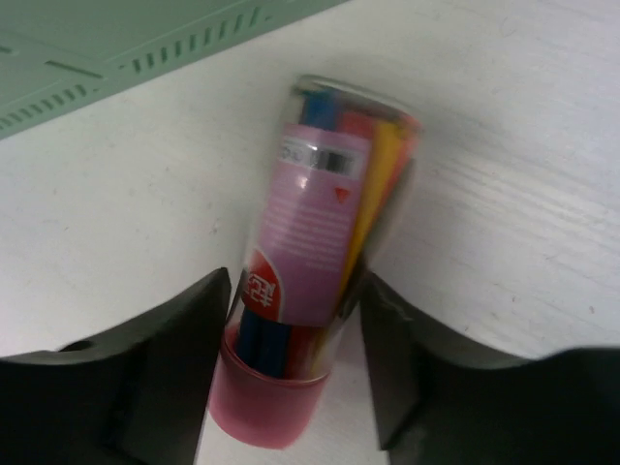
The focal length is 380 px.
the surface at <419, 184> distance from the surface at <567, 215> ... 50 mm
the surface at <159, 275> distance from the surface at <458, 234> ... 131 mm
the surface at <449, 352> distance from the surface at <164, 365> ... 60 mm
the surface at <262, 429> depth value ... 135 mm
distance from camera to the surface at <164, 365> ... 82 mm
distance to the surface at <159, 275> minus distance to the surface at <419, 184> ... 36 mm
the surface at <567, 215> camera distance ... 128 mm
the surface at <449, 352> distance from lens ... 73 mm
